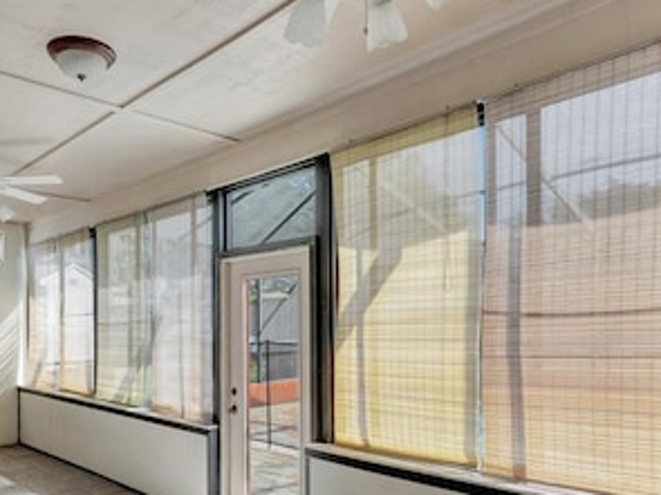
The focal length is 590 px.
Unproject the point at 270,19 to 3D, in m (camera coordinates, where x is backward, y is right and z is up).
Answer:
(-2.69, -0.29, 0.97)

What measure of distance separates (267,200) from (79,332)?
10.0 feet

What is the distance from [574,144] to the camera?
2.78 m

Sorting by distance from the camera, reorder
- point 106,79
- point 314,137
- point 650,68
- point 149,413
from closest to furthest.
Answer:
1. point 650,68
2. point 106,79
3. point 314,137
4. point 149,413

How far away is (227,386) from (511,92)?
2677 millimetres

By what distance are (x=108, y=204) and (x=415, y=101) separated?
3.44m

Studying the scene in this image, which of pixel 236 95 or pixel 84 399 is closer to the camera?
pixel 236 95

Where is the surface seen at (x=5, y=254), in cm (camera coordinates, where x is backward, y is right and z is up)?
(-664, -397, -7)

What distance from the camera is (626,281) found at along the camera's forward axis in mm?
2579

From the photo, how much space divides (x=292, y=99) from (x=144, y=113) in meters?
0.91

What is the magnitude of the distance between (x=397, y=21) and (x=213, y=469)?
11.1 feet

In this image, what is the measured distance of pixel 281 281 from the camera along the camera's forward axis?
407 centimetres

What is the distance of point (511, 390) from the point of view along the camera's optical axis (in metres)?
2.81

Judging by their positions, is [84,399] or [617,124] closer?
[617,124]

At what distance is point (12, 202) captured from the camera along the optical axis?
5.83m

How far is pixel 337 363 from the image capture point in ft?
11.7

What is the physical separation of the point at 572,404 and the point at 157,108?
2717 millimetres

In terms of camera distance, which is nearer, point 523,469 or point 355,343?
point 523,469

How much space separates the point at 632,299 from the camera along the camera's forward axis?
255cm

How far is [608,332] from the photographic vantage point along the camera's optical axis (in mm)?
2595

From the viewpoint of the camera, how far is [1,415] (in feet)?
20.9

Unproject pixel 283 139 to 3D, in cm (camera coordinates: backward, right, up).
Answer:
(-402, -35, 69)

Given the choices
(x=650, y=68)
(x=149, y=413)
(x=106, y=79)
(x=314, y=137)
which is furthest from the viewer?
(x=149, y=413)
